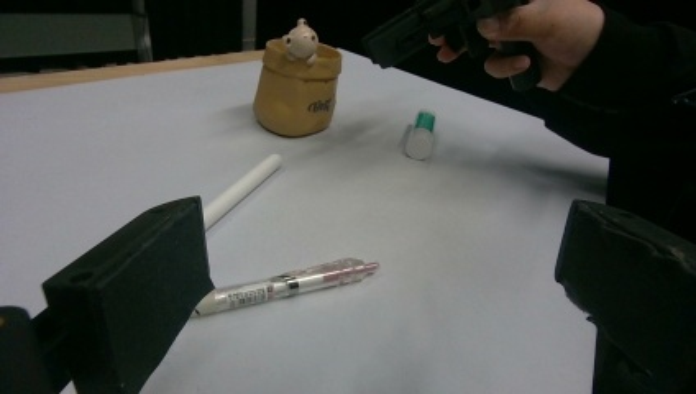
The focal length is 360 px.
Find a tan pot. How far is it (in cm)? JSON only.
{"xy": [296, 91], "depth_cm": 33.0}
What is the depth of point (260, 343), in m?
0.172
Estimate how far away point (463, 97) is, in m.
0.593
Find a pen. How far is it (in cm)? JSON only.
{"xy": [343, 271], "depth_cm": 21.3}
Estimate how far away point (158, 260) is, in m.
0.066
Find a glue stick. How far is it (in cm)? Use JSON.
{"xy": [421, 138], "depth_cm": 35.6}
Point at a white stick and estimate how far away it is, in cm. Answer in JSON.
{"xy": [251, 179], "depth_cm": 26.8}
